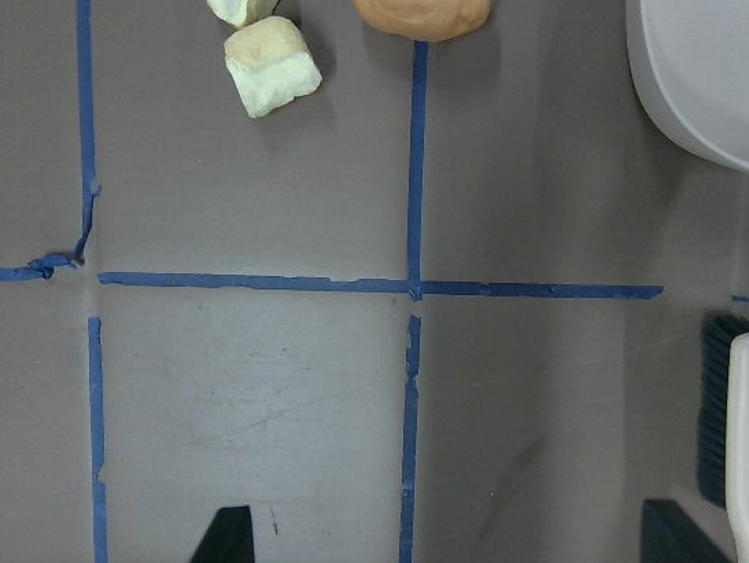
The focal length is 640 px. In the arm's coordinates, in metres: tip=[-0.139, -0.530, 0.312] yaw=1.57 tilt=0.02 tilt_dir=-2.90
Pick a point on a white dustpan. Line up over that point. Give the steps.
White dustpan: pixel (726, 35)
Going straight down, the gripper lands at: (415, 328)
Offset right in the image ≈ 0.224 m
Offset up in the image ≈ 0.208 m
Image right, in the arm's axes = (cos(yaw), sin(yaw)) = (cos(1.57), sin(1.57)) = (0.001, 1.000)
Image up, in the arm's axes = (-sin(yaw), cos(yaw)) = (-1.000, 0.001)
Move = offset right × image right + offset up × image up = 0.224 × (0.001, 1.000) + 0.208 × (-1.000, 0.001) = (-0.208, 0.224) m
Goal = tip + move = (-0.139, -0.530) + (-0.208, 0.224) = (-0.347, -0.306) m
Distance to move = √((-0.208)² + 0.224²) = 0.306 m
Lined up before the move (within 0.02 m)? 0.306 ≥ 0.02, so no
